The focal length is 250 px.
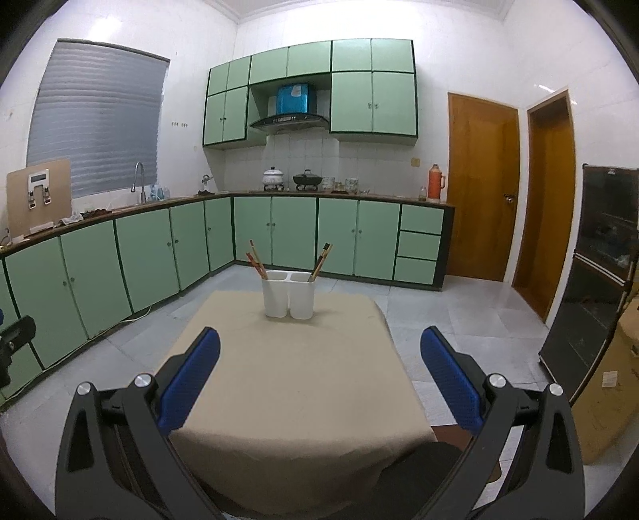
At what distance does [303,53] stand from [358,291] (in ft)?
7.91

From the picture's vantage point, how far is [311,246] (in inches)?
90.79

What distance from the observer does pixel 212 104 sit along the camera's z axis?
223.9 centimetres

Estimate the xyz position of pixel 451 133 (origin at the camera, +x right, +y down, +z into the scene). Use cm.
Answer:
(135.8, -133.8, 204.1)

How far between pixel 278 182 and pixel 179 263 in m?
1.30

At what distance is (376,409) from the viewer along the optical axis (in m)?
0.40

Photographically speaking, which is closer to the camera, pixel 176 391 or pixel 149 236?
pixel 176 391

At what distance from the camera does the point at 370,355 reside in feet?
1.82

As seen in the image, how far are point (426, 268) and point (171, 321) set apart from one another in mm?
2102

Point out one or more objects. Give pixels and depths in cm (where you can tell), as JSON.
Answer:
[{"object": "white two-compartment utensil holder", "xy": [289, 295], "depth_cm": 69.7}, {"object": "beige cloth", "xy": [296, 372], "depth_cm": 49.3}, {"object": "dark glass cabinet", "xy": [598, 280]}]

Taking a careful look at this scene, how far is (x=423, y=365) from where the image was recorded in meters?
1.18

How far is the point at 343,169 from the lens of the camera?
2.51 metres

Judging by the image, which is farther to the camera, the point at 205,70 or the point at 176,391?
the point at 205,70

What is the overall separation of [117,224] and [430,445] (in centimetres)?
184.5

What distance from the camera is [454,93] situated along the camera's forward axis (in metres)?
1.87

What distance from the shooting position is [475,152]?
2.02 m

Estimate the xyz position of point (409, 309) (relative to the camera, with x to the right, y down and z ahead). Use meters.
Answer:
(0.689, 0.361, 1.787)

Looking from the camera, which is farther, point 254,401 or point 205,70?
point 205,70
